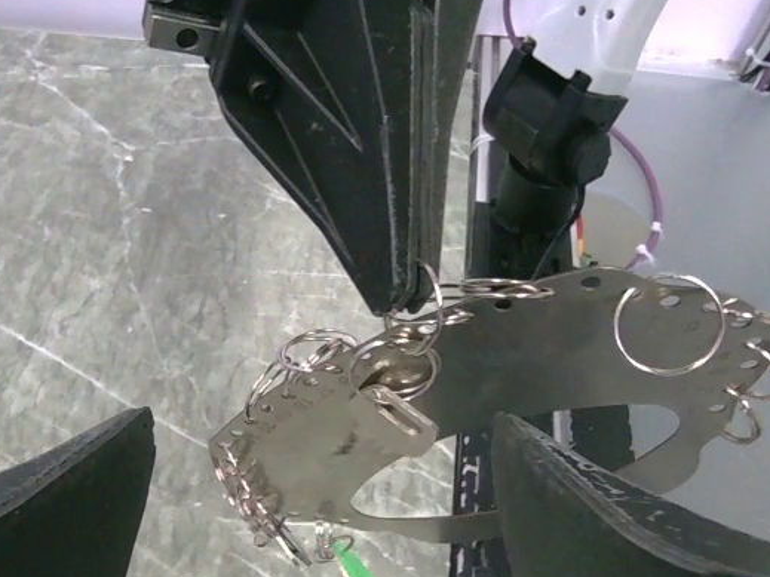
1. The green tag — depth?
approximately 15.0 inches
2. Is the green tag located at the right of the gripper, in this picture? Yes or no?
yes
